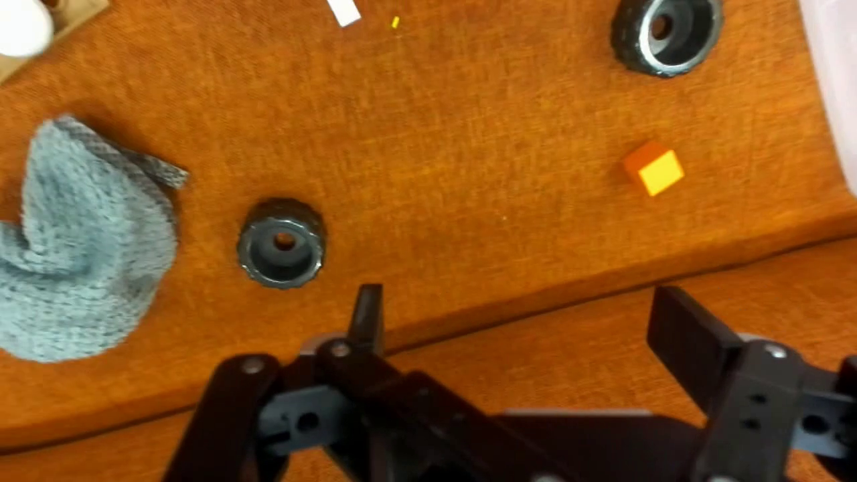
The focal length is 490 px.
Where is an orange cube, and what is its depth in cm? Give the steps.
Position in the image: (655, 169)
Endpoints: (639, 146), (668, 189)
Size in pixels = √((668 - 639)² + (189 - 146)²) = 52 px
Real size ≈ 3.7 cm
Distance = focal length × real size / size in pixels = 490 × 3.7 / 52 = 34.9 cm
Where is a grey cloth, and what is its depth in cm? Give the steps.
Position in the image: (86, 247)
Endpoints: (40, 362), (121, 150)
Size in pixels = √((121 - 40)² + (362 - 150)²) = 227 px
Real size ≈ 14.3 cm
Distance = focal length × real size / size in pixels = 490 × 14.3 / 227 = 30.9 cm
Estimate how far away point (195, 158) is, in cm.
31.8
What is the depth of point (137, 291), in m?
0.315
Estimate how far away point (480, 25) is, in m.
0.309
